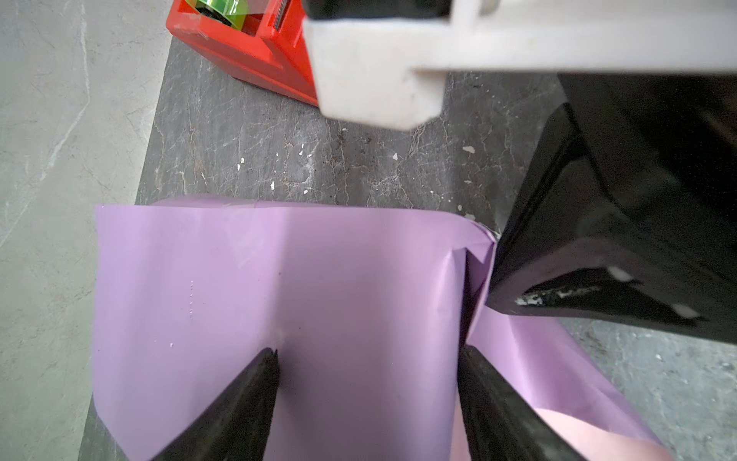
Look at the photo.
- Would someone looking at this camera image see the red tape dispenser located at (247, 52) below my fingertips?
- No.
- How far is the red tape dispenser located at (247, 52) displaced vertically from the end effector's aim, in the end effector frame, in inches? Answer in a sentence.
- Nudge it 4.1 inches up.
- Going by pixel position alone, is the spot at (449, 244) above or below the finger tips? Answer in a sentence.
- The spot at (449, 244) appears above the finger tips in the image.
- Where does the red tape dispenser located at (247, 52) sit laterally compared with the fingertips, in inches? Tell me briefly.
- About 3.1 inches left, I think.
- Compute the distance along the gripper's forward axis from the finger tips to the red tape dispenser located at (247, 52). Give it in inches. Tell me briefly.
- 5.6 inches in the pointing direction.
